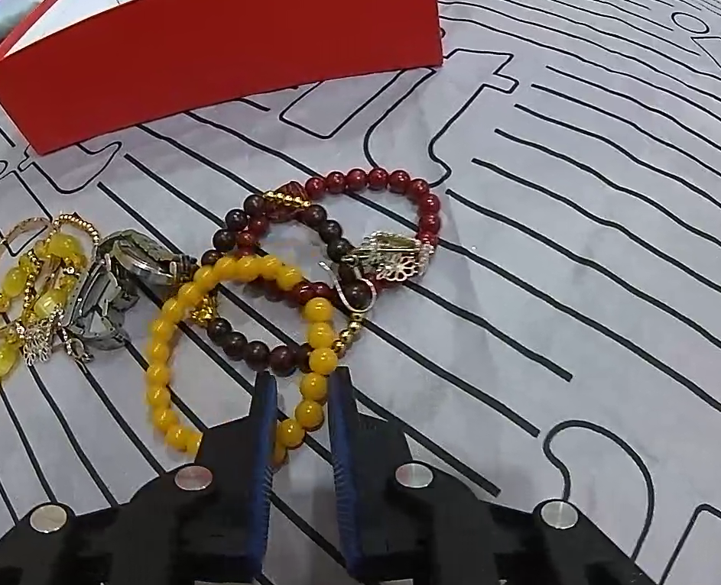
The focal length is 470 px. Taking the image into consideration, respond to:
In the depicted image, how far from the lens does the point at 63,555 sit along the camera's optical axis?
0.176 ft

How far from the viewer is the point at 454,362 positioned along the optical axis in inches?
5.14

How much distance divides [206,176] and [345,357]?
10.1 cm

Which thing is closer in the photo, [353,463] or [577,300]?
[353,463]

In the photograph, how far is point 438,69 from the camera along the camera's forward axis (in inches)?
7.82

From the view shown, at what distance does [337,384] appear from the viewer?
0.377ft

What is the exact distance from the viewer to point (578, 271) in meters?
0.138

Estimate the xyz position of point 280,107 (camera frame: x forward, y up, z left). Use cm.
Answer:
(19.9, 8.3, 3.5)

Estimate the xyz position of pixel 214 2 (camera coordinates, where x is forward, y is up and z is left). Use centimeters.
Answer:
(16.1, 11.9, 5.7)

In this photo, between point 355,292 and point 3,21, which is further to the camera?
point 3,21

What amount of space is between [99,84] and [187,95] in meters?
0.046

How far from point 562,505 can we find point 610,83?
0.188m

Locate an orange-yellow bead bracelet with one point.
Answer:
[178, 337]

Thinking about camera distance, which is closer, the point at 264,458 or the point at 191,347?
the point at 264,458

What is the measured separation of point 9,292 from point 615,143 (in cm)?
25.9

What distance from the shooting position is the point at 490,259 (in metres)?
0.146

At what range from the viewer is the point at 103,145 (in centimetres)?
20.9

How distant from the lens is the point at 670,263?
0.134 metres
